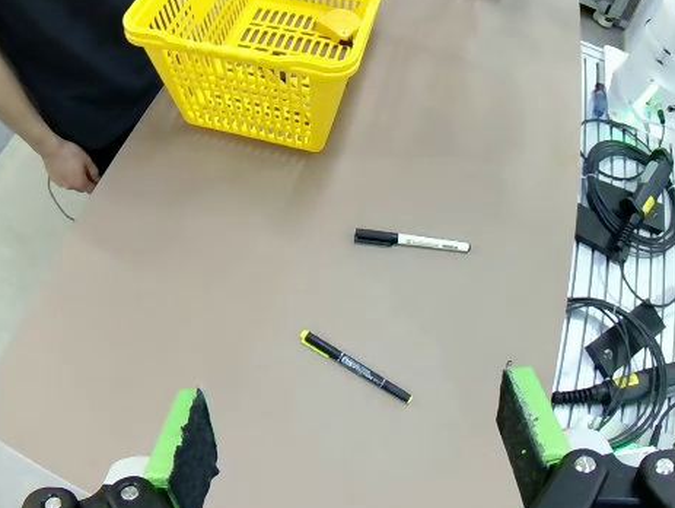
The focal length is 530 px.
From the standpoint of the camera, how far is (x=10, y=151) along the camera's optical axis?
5.602 ft

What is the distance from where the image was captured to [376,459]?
506 millimetres

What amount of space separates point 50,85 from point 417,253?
59.8 centimetres

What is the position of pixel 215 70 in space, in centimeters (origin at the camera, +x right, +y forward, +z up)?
(-13.0, 52.8, 19.4)

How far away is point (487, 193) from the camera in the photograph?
2.148 feet

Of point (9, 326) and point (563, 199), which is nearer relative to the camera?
point (563, 199)

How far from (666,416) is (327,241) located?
1.852ft

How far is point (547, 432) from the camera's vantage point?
11.0cm

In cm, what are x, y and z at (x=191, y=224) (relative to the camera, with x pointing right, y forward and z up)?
(-17.2, 60.7, 3.5)

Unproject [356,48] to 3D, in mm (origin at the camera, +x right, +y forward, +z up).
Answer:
(19, 488, 199)

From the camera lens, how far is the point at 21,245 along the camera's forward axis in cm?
154.0

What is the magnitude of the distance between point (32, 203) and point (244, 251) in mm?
1401

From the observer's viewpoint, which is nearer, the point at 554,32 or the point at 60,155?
the point at 60,155

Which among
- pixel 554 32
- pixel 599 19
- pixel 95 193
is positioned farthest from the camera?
pixel 599 19

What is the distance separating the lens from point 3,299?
145.2 centimetres

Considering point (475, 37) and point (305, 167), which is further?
point (475, 37)

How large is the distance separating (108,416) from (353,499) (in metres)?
0.266

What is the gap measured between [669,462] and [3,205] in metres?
1.975

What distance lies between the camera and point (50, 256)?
1530mm

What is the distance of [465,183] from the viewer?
25.90 inches

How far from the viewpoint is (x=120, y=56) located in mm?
735

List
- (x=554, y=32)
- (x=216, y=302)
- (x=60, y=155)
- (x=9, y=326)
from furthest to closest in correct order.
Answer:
(x=9, y=326) > (x=554, y=32) > (x=60, y=155) > (x=216, y=302)

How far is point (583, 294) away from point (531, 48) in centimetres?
40.6
